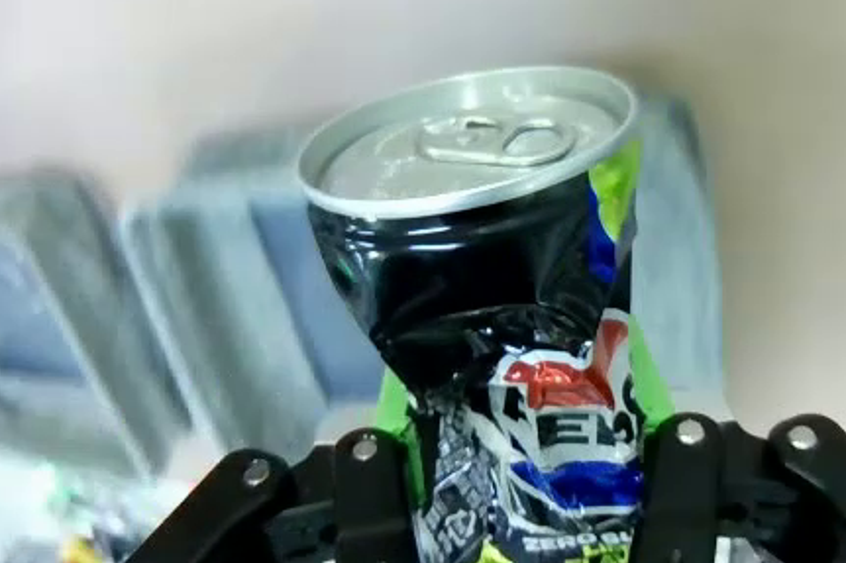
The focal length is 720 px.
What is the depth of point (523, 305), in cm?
11.3
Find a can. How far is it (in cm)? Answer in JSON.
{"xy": [470, 197], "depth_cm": 10.8}
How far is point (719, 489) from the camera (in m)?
0.099
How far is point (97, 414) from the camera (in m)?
0.508
